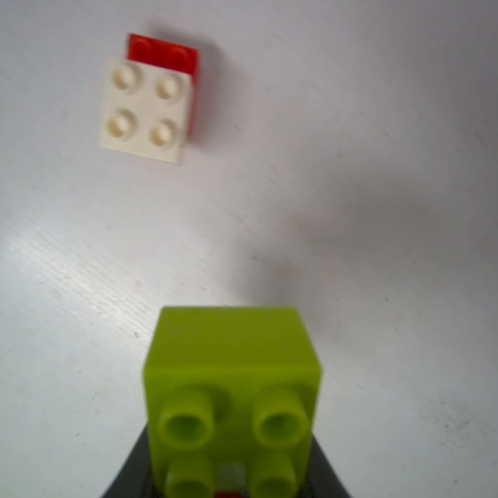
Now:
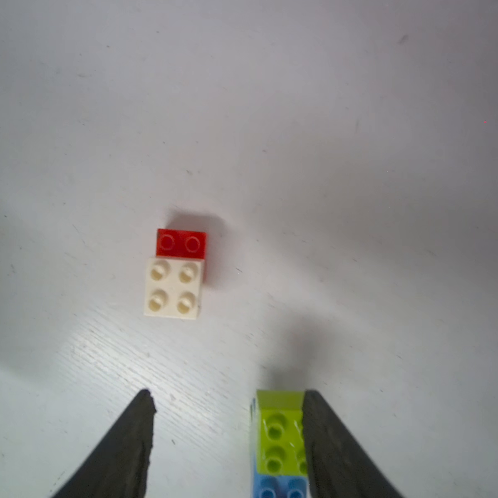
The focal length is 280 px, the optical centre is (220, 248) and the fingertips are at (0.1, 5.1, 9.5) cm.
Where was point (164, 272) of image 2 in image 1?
[133, 82]
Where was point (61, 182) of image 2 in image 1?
out of view
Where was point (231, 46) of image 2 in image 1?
out of view
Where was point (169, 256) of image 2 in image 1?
[142, 63]
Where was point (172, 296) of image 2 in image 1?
[143, 121]
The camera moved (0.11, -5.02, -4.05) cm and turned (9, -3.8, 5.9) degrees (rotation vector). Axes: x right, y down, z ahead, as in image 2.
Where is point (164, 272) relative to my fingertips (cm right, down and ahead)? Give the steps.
Match in image 1: (133, 82)
Lens distortion: small
Without the rotation = (133, 82) rotated by (-9, 3.8, -5.9) degrees = (146, 147)
Shift in y = 147 - 272 = -125 px
Pixels from centre = 147 - 248 = -101 px
Depth = (focal length * move down - pixels from centre * move ahead) / shift = (280 * (-5.02) - (-101) * (-4.05)) / (-125) = (-1405.6 - 409.05) / (-125) = -1814.65 / (-125) = 14.5 cm
Right of the camera = (x - centre x) * depth / focal length = (164 - 220) * 14.5 / 280 = -2.9 cm
Down from the camera = (y - centre y) * depth / focal length = (272 - 248) * 14.5 / 280 = 1.2 cm
From the fingertips = (right, down, depth) - fingertips = (-2.9, 1.2, 14.5) - (0.1, 5.1, 9.5) = (-3.0, -3.9, 5.0) cm
Between the fingers? no
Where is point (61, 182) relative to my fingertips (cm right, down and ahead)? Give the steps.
Match in image 1: out of view, so can't triangulate
Estimated depth: about 18.9 cm
Right of the camera: about -10.7 cm
Down from the camera: about -4.2 cm
From the fingertips = (right, down, depth) - fingertips = (-10.7, -4.2, 18.9) - (0.1, 5.1, 9.5) = (-10.8, -9.3, 9.4) cm
Between the fingers? no
